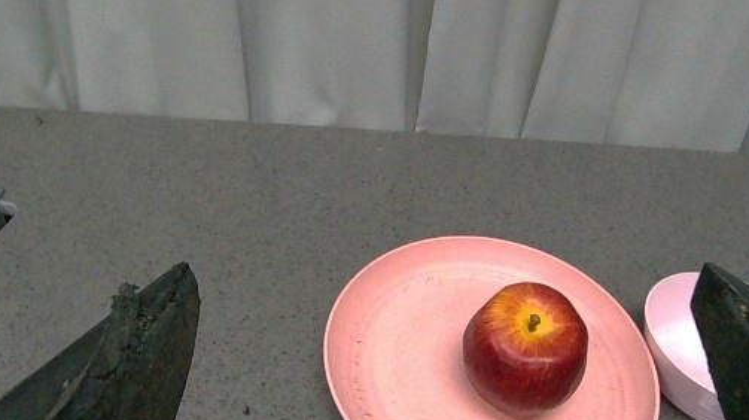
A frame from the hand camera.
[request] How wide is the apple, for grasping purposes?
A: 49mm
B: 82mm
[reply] B
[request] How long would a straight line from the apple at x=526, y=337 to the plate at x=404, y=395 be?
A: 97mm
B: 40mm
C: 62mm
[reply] A
